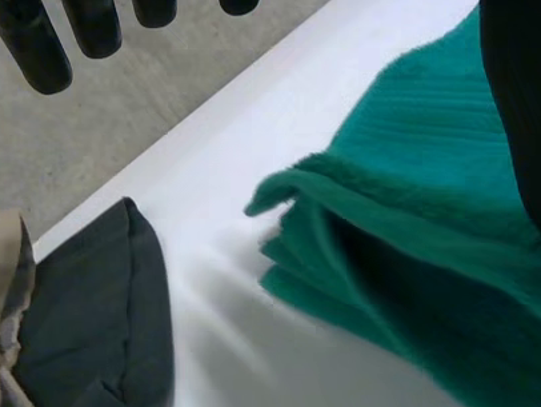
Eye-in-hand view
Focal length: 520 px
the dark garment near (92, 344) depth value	27.2 cm.
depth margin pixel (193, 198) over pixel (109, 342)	12.0 cm.
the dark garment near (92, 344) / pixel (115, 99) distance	40.8 cm.
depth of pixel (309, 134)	35.4 cm.
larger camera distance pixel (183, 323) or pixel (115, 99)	Pixel (115, 99).
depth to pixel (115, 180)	60.1 cm.
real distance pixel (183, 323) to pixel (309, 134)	16.0 cm.
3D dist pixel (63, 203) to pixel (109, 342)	38.7 cm.
